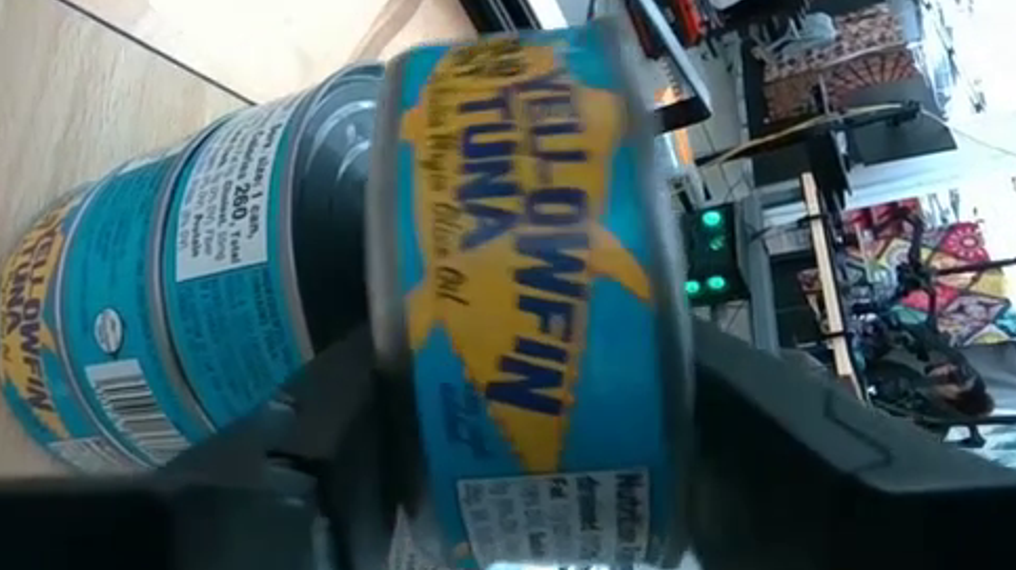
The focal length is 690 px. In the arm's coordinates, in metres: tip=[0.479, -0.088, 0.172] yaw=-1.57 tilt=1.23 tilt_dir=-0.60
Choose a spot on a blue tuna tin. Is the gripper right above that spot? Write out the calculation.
Blue tuna tin: at (516, 287)
Spot straight below the gripper: (115, 425)
Error right in the picture ~ -0.030 m (measured in the arm's xy plane; from this camera angle, the point appears right of the landing spot)
Error up in the picture ~ -0.006 m (measured in the arm's xy plane; from this camera angle, the point appears above the landing spot)
Picture right, in the arm's axes = (cos(yaw), sin(yaw)) = (cos(-1.57), sin(-1.57)) = (0.001, -1.000)
Picture up, in the arm's axes = (-sin(yaw), cos(yaw)) = (1.000, 0.001)
Move = error right * picture right + error up * picture up = -0.030 * (0.001, -1.000) + (-0.006) * (1.000, 0.001) = (-0.006, 0.030) m
Goal = tip + move = (0.479, -0.088) + (-0.006, 0.030) = (0.473, -0.058) m
Distance to move = sqrt((-0.006)**2 + 0.030**2) = 0.031 m
Lined up (within 0.02 m)? 0.031 >= 0.02, so no
